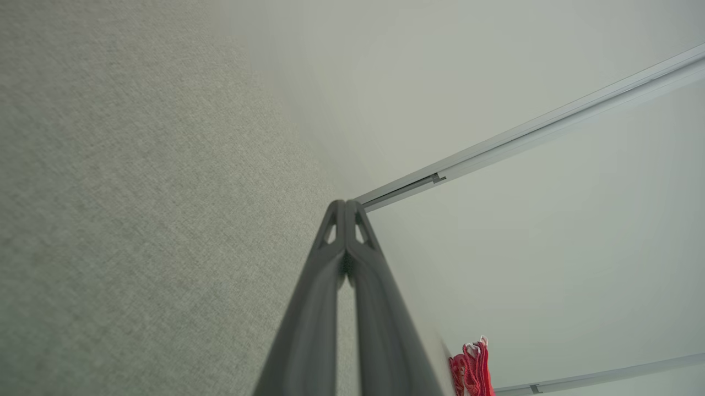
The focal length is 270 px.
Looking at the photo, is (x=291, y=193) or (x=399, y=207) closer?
(x=291, y=193)

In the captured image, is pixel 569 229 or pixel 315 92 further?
pixel 569 229

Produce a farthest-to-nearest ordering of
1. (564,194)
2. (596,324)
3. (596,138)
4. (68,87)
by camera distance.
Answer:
1. (596,324)
2. (564,194)
3. (596,138)
4. (68,87)

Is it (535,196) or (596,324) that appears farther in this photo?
(596,324)

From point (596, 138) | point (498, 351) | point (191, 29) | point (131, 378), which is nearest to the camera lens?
point (131, 378)

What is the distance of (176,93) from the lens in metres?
0.213

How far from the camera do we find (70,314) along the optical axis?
0.364 ft

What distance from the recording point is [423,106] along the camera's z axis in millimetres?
653

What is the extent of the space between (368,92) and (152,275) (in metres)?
0.603

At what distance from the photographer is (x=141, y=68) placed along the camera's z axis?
19.3 cm

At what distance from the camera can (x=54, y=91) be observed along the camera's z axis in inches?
5.44

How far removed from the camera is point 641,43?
0.524m

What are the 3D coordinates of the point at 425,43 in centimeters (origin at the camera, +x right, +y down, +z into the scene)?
(16.3, -31.9, 59.2)

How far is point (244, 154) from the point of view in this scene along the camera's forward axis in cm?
25.2

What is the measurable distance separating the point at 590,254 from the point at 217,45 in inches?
40.81

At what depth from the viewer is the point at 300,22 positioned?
61.0 centimetres

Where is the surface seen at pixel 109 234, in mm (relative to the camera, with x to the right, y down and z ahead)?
(-126, 25, 136)

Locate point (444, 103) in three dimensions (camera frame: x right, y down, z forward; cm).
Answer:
(22.2, -20.2, 64.1)

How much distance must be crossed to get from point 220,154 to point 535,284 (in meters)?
0.996

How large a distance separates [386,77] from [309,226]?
1.554 feet

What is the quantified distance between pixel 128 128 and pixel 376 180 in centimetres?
63.3

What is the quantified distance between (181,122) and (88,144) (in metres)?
0.069

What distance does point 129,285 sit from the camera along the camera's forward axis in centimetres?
13.4
